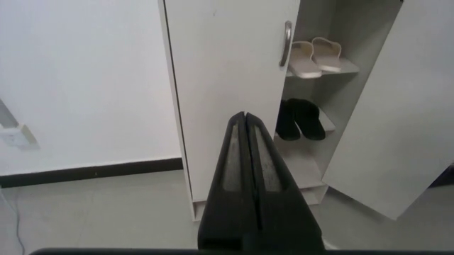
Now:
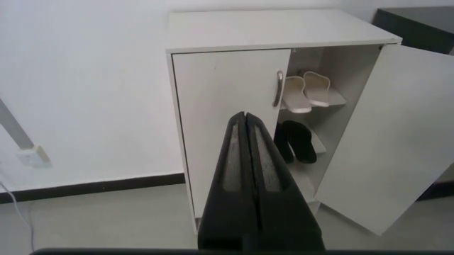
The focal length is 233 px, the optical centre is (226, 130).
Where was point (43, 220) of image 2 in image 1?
[30, 207]
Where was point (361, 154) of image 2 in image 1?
[375, 127]
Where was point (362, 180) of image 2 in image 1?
[376, 157]
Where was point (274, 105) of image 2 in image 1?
[281, 65]
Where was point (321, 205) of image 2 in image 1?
[329, 188]
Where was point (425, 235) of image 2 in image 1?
[440, 223]
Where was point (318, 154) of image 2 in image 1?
[326, 132]
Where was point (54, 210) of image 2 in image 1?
[42, 197]
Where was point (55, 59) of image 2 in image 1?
[37, 22]
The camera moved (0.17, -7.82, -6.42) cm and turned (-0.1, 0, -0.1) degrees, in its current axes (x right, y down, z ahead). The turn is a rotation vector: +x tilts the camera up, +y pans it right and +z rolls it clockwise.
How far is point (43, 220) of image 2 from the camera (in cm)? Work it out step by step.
Same point in image 1: (30, 207)
Lens distortion: small
With the camera's turn undone = (30, 207) rotated by (0.1, 0, 0.1) degrees = (30, 206)
Parallax in y = 206 - 220 = -14 px
Pixels from centre = 206 - 130 = 76 px
Depth = (focal length · move down - pixels from centre · move ahead) / parallax = (233 · (-7.82) - 76 · (-6.42)) / (-14) = (-1822.06 - (-487.92)) / (-14) = -1334.14 / (-14) = 95.3 cm
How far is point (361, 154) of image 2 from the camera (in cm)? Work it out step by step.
Same point in image 1: (375, 127)
Lens distortion: small
With the camera's turn undone = (375, 127) rotated by (0.1, 0, 0.1) degrees = (375, 127)
Parallax in y = 127 - 154 = -27 px
Pixels from centre = 127 - 130 = -3 px
Depth = (focal length · move down - pixels from centre · move ahead) / parallax = (233 · (-7.82) - (-3) · (-6.42)) / (-27) = (-1822.06 - 19.26) / (-27) = -1841.32 / (-27) = 68.2 cm
